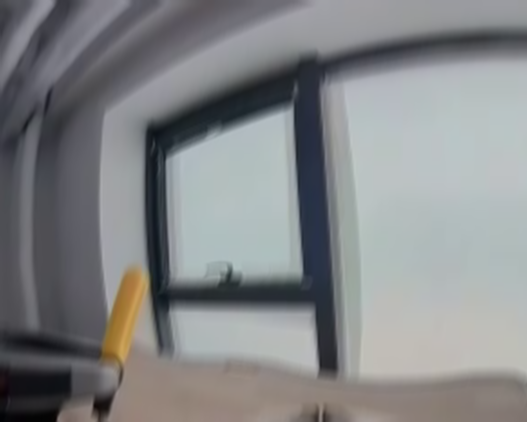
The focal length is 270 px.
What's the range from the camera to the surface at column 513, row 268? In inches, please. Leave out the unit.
25.5
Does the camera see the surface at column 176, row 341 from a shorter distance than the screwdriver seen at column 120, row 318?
No
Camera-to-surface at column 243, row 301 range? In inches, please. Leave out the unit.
43.7
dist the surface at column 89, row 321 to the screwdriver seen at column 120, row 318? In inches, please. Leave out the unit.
54.8
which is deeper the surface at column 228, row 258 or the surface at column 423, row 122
surface at column 228, row 258
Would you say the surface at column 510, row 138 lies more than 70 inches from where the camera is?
No
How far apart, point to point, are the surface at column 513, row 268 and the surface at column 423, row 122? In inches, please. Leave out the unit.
23.8
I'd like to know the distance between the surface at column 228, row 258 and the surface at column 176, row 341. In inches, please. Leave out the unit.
22.4
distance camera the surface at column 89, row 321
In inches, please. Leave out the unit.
48.8
